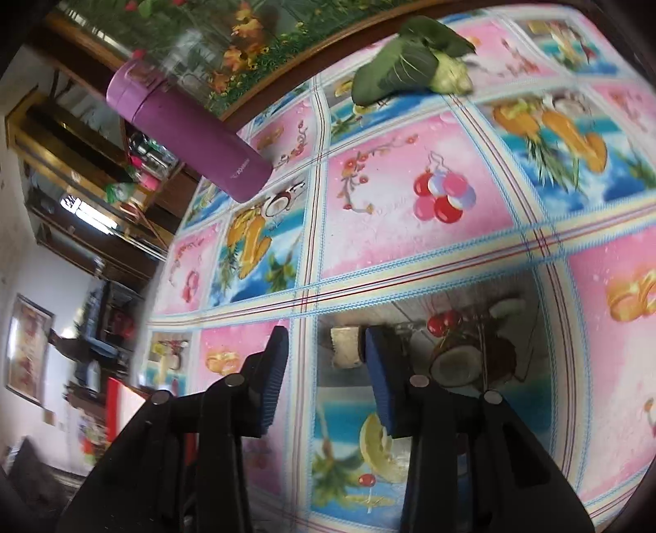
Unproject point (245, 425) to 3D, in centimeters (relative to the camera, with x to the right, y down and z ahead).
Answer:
(-2.6, 5.0, 6.8)

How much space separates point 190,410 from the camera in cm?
6.7

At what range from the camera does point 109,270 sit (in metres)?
2.812

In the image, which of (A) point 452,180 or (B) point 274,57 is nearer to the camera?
(A) point 452,180

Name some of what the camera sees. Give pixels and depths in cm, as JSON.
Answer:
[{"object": "pale cut chunk", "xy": [347, 347], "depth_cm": 11.5}]

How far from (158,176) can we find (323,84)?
156.8cm

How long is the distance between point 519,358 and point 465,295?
0.136 feet

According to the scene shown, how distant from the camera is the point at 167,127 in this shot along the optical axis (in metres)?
0.189

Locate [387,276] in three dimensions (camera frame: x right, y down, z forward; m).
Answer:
(0.035, 0.003, 0.139)

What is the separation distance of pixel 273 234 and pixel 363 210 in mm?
90

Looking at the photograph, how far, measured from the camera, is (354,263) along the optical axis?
6.14 inches

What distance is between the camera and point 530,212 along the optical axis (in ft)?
0.325

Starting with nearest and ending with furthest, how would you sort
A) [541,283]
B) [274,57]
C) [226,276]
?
[541,283]
[226,276]
[274,57]

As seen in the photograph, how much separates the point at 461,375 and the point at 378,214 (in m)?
0.110

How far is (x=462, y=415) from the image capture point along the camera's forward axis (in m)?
0.064

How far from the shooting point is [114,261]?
267.4 cm

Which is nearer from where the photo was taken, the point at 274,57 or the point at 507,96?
the point at 507,96

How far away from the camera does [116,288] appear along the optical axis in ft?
9.238
